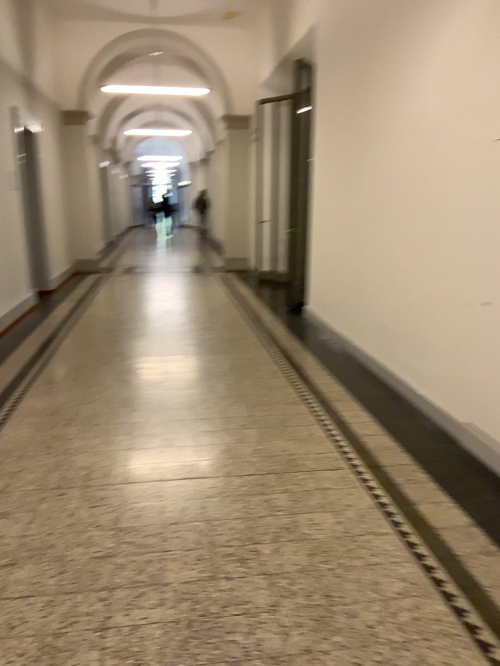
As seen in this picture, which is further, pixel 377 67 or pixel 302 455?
pixel 377 67

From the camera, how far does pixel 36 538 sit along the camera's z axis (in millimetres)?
2391

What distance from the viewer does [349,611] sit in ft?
6.49

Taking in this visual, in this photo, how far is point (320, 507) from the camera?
2.63 meters

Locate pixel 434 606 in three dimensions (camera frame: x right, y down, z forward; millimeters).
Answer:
(663, 993, 2004)

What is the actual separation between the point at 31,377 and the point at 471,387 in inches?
131

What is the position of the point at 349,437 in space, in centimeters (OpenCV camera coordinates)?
(60, 65, 342)

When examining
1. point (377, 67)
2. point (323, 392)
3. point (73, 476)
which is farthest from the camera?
point (377, 67)

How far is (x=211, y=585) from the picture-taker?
2104 mm

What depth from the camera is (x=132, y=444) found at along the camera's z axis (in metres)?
3.29

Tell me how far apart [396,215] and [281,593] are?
3.05m

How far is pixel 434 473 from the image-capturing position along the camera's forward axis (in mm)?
2965

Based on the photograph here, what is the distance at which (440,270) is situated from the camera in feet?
11.9

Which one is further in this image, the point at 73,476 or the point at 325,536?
the point at 73,476

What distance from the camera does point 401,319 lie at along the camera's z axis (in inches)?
167

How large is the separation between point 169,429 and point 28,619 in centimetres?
165

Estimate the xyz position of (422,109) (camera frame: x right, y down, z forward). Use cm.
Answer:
(116, -151, 379)

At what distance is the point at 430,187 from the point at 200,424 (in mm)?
2187

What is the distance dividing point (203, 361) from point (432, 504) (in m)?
2.66

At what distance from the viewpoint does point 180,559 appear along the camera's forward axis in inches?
88.7

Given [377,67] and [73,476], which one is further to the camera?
[377,67]

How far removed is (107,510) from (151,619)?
29.9 inches

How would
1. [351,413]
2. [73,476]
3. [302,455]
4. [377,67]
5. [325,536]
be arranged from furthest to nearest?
[377,67] > [351,413] > [302,455] > [73,476] > [325,536]
